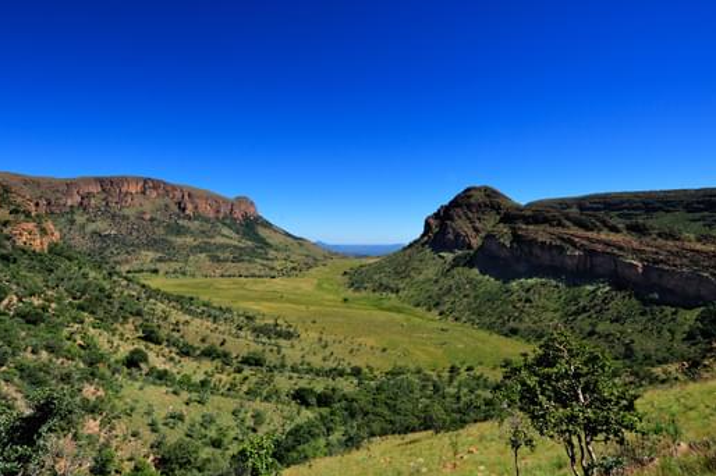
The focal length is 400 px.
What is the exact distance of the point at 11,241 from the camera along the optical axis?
154ft

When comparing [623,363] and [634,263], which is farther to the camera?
[634,263]

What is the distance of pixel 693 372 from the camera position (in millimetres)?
34076

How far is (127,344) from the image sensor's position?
1720 inches

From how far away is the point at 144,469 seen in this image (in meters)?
27.6

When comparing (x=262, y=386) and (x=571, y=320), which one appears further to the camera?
(x=571, y=320)

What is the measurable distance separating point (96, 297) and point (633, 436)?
54.1 metres

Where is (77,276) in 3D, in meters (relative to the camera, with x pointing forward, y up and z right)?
(52.01, -4.94, -37.26)

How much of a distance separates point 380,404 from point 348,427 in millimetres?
6431

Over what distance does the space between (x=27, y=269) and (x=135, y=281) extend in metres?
26.9

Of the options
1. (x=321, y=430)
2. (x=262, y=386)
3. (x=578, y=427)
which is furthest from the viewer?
(x=262, y=386)

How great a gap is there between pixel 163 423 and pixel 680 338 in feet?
229

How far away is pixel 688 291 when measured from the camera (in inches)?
2738

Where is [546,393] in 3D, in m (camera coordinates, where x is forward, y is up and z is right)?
(11.17, -4.18, 5.11)

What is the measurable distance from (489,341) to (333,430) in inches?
1928

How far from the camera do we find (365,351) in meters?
73.0

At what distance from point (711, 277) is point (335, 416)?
66741 mm

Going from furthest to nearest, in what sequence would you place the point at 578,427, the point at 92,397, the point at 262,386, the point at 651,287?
the point at 651,287 > the point at 262,386 > the point at 92,397 > the point at 578,427

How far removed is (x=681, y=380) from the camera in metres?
31.3

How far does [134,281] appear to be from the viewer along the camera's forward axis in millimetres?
69976

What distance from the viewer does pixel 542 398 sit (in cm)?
1085

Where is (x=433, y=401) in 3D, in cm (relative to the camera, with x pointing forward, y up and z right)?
(4797, -1904, 882)

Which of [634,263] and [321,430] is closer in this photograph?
[321,430]
